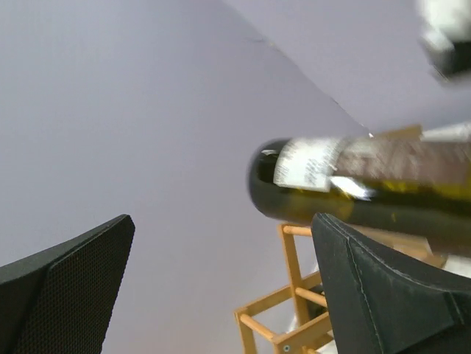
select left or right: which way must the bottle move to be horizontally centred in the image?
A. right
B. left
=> B.
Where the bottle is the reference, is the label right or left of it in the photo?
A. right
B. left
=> B.
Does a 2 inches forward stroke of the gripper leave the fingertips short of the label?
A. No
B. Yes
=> B.
